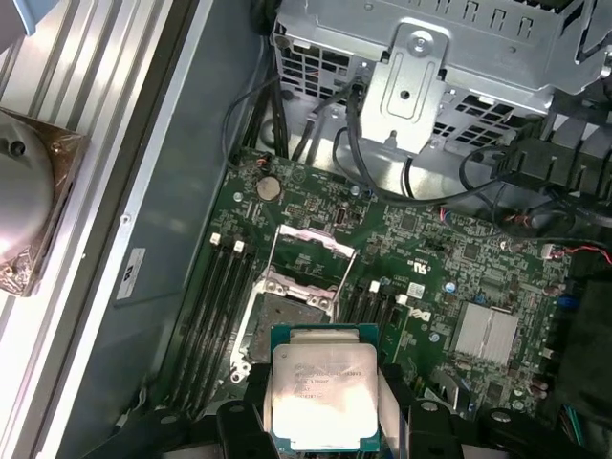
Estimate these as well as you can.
In this picture, how far from the camera is the small flat cpu at (x=324, y=387)?
1) 15 centimeters
2) 9 centimeters
3) 3 centimeters
4) 5 centimeters
1
How far is the spot at (x=27, y=231) from me, looking through this camera?
1) 137 centimeters
2) 33 centimeters
3) 67 centimeters
4) 277 centimeters
2
Please tell me whether the spot at (x=77, y=391) or the spot at (x=540, y=325) is farther from the camera.
1) the spot at (x=77, y=391)
2) the spot at (x=540, y=325)
2
i need the depth for the spot at (x=149, y=155)
1) 18 centimeters
2) 8 centimeters
1
What distance is the spot at (x=94, y=287) from the camera at?
1) 4 centimeters
2) 18 centimeters
3) 8 centimeters
2
how about the spot at (x=196, y=214), is it farther than 60 centimeters from the camera
1) No
2) Yes
1
